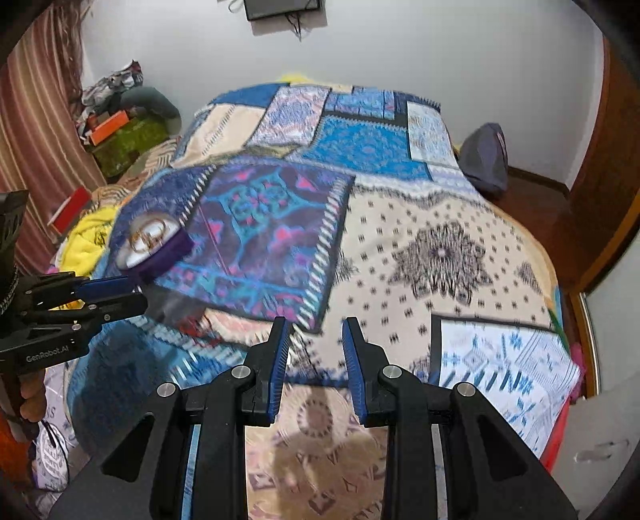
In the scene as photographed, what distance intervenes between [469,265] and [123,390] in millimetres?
340

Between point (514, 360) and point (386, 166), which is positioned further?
point (386, 166)

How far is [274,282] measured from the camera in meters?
0.246

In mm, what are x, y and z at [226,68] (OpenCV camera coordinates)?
(-522, -1198, 1084)

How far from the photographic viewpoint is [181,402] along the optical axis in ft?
0.203

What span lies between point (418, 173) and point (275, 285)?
0.365 m

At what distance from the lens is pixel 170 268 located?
25.8 centimetres

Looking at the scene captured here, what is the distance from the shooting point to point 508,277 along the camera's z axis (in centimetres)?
17.5

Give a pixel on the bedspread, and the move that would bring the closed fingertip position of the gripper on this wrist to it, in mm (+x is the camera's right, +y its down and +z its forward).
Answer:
(439, 256), offset (110, -43, 66)

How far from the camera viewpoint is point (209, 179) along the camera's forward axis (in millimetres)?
329

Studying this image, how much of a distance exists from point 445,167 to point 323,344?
1.545ft

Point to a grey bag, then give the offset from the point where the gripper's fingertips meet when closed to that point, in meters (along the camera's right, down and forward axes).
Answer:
[485,160], offset (0.938, -0.599, 0.875)

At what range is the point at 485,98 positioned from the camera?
92.0 centimetres

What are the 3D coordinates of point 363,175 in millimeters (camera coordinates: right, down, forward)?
(84, -146, 383)

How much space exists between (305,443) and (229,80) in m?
1.701

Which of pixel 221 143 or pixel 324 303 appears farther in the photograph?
pixel 221 143

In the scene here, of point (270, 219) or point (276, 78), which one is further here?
point (276, 78)

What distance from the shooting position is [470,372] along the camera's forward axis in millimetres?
119

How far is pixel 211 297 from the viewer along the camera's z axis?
0.236 m
